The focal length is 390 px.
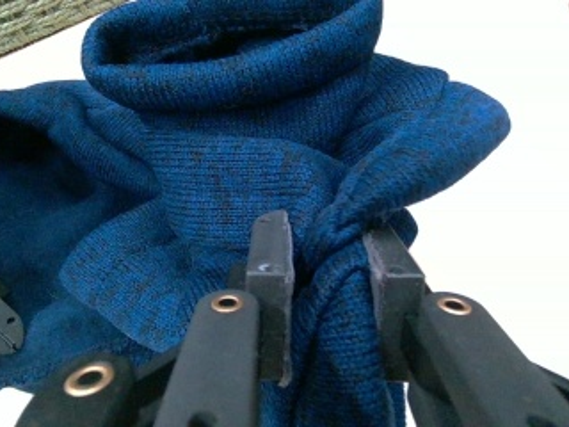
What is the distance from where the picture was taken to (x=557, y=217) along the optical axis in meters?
0.18

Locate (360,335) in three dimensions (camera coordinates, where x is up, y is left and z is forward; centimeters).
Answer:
(-2.6, -1.6, 8.1)

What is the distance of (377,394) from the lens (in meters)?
0.08

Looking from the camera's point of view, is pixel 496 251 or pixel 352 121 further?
pixel 496 251

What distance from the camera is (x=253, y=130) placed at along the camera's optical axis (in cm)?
12.4

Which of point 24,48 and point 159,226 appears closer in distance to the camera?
point 159,226

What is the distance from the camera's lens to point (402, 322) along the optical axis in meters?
0.08

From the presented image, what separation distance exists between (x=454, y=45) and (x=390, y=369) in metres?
0.25

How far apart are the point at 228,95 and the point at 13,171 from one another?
12.6 cm

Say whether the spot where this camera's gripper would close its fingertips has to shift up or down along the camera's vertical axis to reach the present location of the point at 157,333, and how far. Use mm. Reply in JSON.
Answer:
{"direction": "down", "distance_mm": 23}

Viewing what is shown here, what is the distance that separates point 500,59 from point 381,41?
0.253 ft

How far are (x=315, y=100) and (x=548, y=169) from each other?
15.0 centimetres

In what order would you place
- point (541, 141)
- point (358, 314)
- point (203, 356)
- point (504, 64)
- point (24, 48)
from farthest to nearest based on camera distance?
point (24, 48) → point (504, 64) → point (541, 141) → point (358, 314) → point (203, 356)

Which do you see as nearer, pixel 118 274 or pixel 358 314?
pixel 358 314

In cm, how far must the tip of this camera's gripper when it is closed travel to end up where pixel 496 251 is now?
11.2

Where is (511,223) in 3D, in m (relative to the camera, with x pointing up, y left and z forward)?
(-0.005, -0.108, 0.185)

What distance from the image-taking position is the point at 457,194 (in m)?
0.20

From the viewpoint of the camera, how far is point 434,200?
0.641 feet

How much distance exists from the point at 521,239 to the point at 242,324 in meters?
0.16

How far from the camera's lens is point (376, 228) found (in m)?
0.09

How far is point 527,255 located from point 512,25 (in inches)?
7.19

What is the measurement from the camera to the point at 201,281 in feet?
0.37

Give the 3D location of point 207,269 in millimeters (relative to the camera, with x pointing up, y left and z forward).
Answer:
(-17, 23, 115)

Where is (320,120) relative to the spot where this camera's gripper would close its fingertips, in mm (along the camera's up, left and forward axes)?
(38, -5, 11)

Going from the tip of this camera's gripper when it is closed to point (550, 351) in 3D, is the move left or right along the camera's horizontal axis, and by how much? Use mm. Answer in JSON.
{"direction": "right", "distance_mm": 98}

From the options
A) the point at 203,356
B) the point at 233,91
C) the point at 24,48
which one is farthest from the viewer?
the point at 24,48

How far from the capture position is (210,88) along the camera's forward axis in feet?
0.35
